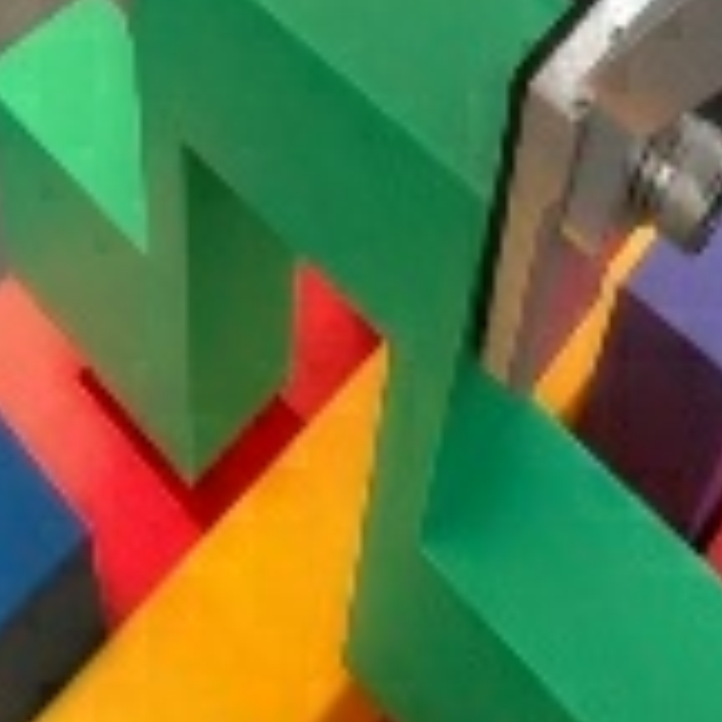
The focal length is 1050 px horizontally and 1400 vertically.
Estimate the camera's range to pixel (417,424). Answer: ~0.148 m
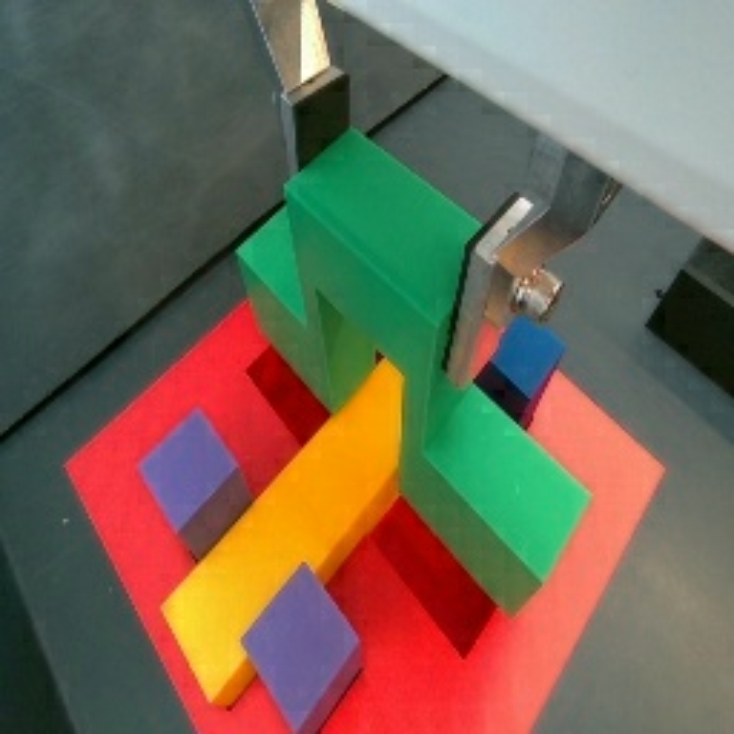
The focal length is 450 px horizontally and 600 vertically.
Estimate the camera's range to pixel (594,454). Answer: ~0.240 m
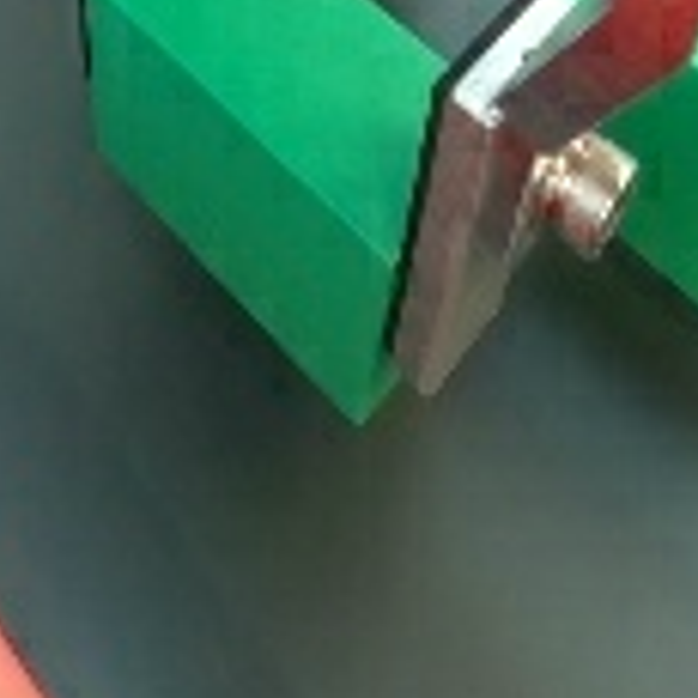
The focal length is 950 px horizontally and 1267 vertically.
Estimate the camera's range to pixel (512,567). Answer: ~0.162 m
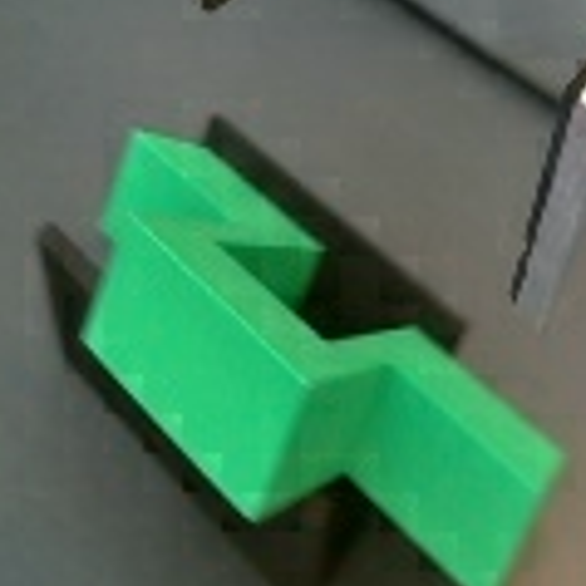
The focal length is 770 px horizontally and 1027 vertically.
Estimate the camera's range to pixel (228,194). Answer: ~0.271 m
